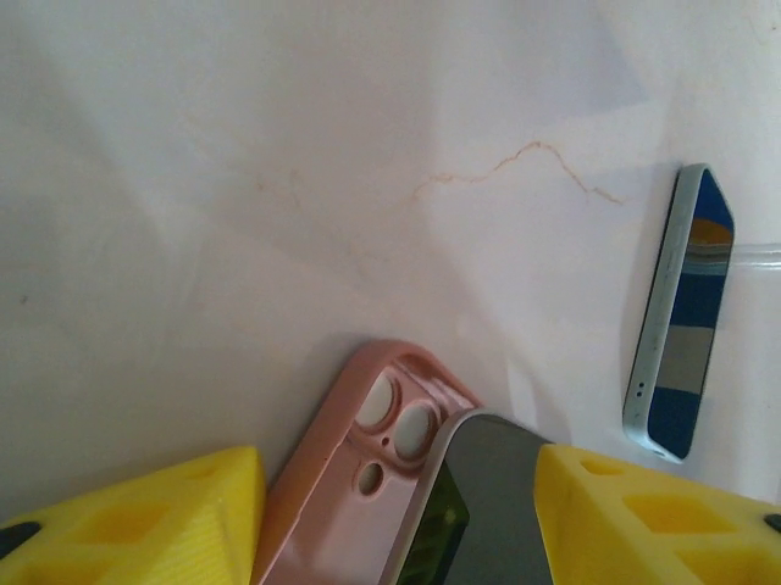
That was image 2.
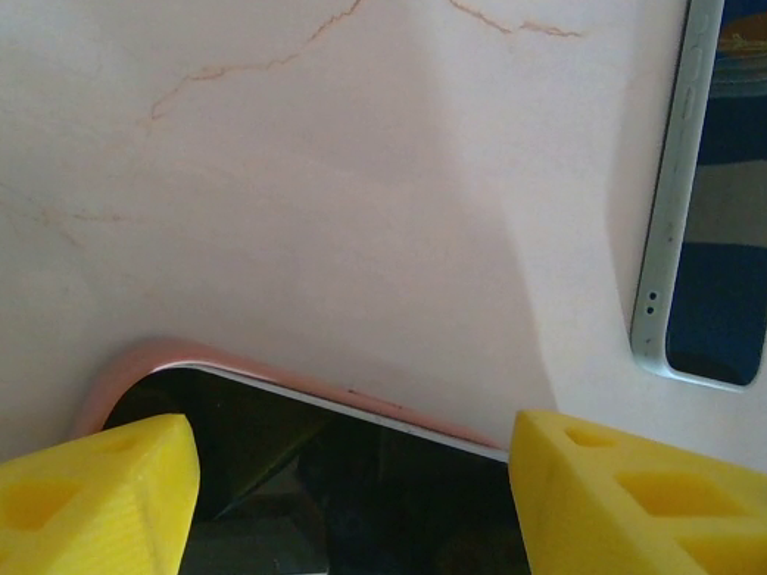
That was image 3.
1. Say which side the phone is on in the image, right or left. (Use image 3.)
right
